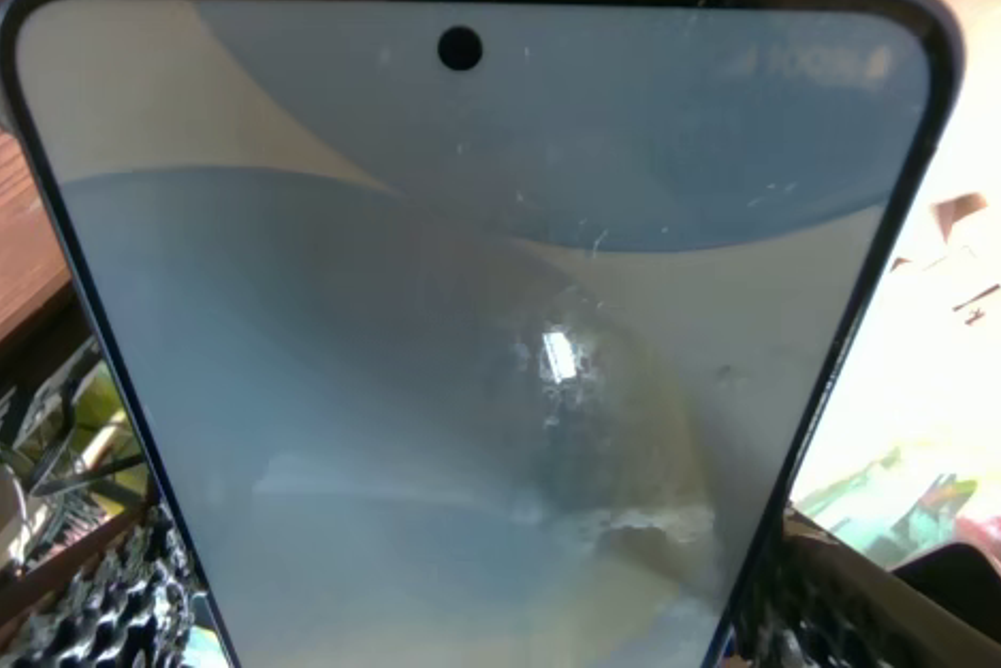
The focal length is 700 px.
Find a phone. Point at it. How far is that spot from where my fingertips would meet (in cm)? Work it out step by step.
Where the fingertips would meet: at (469, 530), depth: about 9.5 cm
Phone: at (477, 199), depth: about 6.1 cm
Ahead = object depth - fingertip depth = 6.1 - 9.5 = -3.4 cm
Right of the fingertips: about 0.1 cm
Down from the fingertips: about -4.1 cm
Distance = sqrt(ahead^2 + right^2 + down^2) = sqrt((-3.4)^2 + 0.1^2 + (-4.1)^2) = 5.3 cm
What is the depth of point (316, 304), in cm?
6.7
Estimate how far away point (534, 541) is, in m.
0.08
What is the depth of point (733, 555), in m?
0.08
